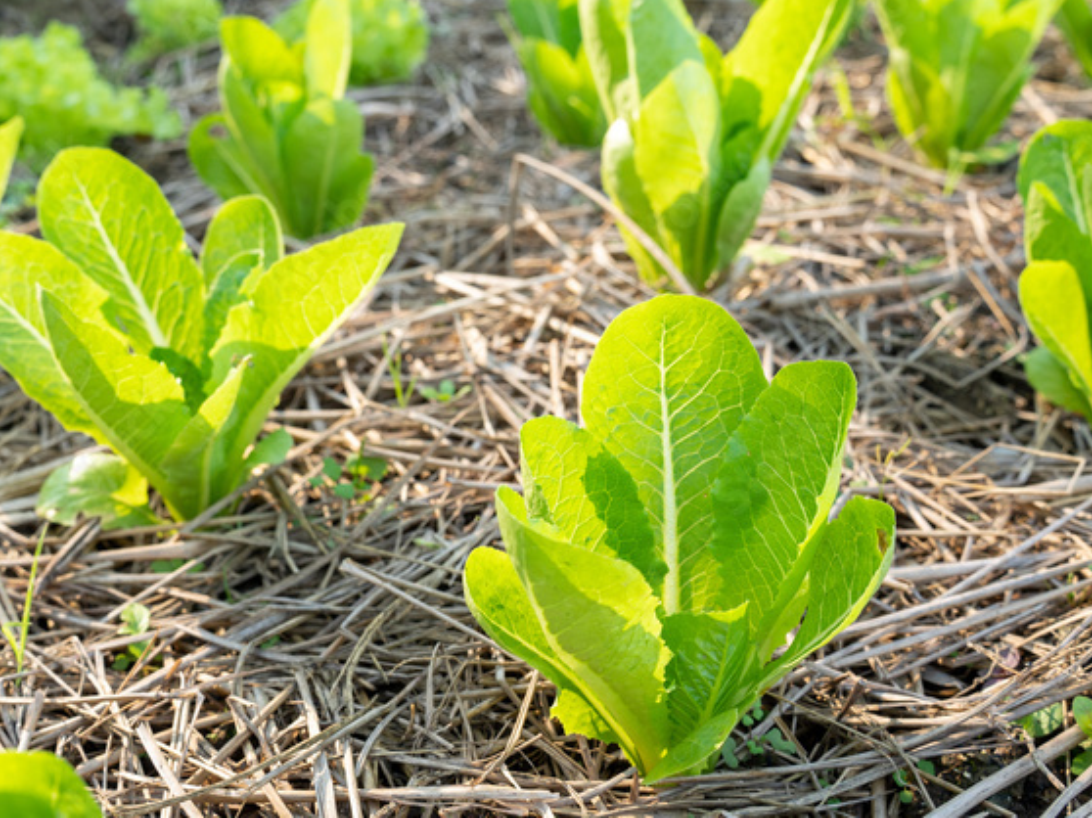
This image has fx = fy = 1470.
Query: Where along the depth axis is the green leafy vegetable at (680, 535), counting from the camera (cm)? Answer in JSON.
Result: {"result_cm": 62.5}
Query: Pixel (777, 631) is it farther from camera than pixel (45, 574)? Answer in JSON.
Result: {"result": false}
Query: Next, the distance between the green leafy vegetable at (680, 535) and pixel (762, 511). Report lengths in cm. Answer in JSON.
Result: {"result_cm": 3.9}
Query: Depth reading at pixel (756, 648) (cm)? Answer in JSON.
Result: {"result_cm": 58.9}
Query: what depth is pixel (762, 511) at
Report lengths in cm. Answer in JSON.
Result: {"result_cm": 60.5}
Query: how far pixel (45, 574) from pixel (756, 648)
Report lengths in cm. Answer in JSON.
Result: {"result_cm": 37.5}
